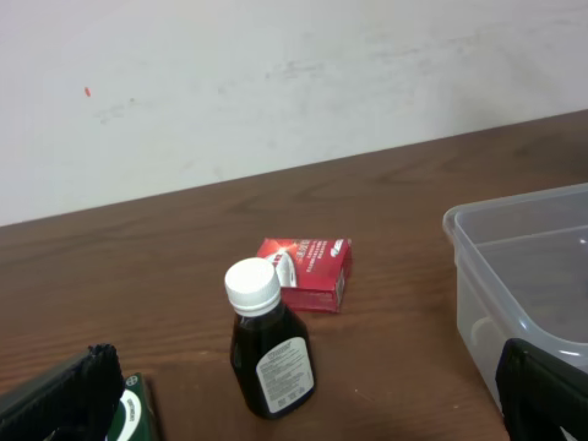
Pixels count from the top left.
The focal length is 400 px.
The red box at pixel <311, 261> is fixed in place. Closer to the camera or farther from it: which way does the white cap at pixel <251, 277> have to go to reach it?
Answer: farther
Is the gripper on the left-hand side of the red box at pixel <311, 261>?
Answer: yes
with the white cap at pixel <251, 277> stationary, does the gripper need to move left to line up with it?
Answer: yes
